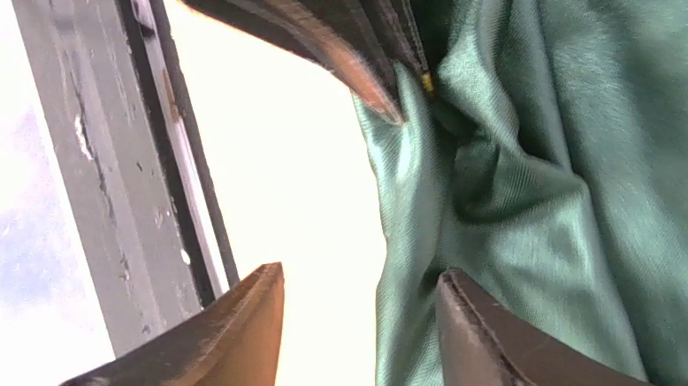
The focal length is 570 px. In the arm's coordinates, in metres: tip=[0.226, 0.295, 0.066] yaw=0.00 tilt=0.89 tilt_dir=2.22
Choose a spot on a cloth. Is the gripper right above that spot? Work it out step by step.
Cloth: pixel (660, 160)
Spot straight below the gripper: (385, 266)
Offset right in the image ≈ 0.060 m
Offset up in the image ≈ 0.030 m
Image right, in the arm's axes = (cos(yaw), sin(yaw)) = (cos(0.00), sin(0.00)) = (1.000, 0.000)
Image up, in the arm's axes = (-sin(yaw), cos(yaw)) = (0.000, 1.000)
Move = offset right × image right + offset up × image up = 0.060 × (1.000, 0.000) + 0.030 × (0.000, 1.000) = (0.060, 0.030) m
Target = tip + move = (0.226, 0.295) + (0.060, 0.030) = (0.286, 0.325) m
Length of the move = √(0.060² + 0.030²) = 0.067 m
Lined up (within 0.02 m)? 0.067 ≥ 0.02, so no
